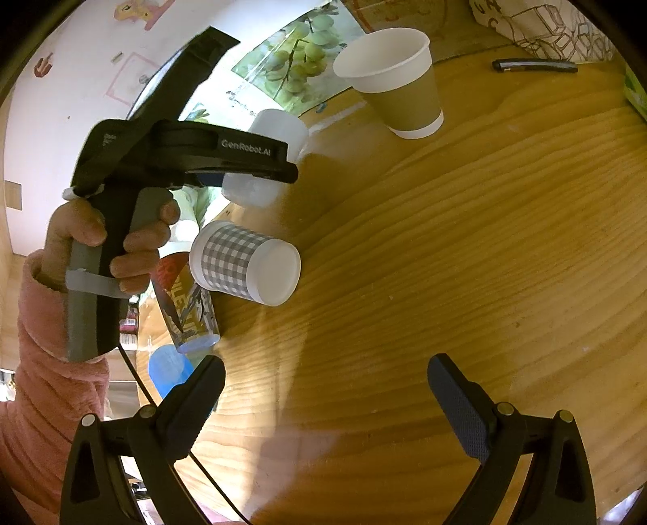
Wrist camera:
In a pixel editor, which arrow, left or right, would you hold to drag a marker placed on the printed cup at pixel (x=186, y=303) over to the brown paper cup at pixel (x=400, y=93)?
Right
Pick the item nearer the photo's left edge: the brown paper cup at pixel (x=400, y=93) or the printed cup at pixel (x=186, y=303)?
The printed cup
Reading the photo row by row from the top, which of the brown paper cup at pixel (x=400, y=93) or the printed cup at pixel (x=186, y=303) would you reach first?
The brown paper cup
If a horizontal line swept down the image from its top edge, which would it touch first, the brown paper cup at pixel (x=400, y=93) or the blue cup at pixel (x=168, y=371)?
The brown paper cup
